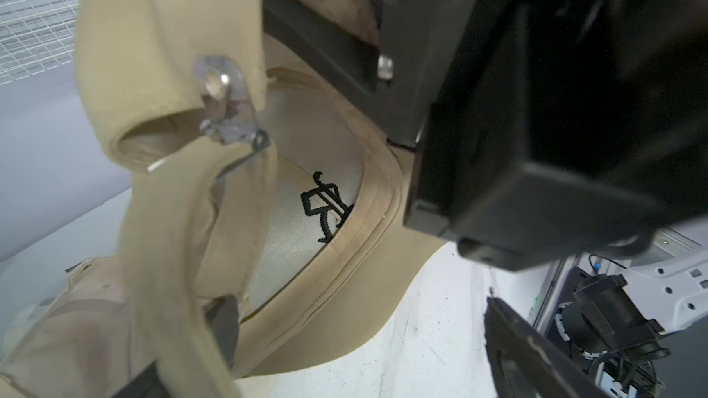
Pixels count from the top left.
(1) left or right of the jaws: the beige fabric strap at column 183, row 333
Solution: Easy: left.
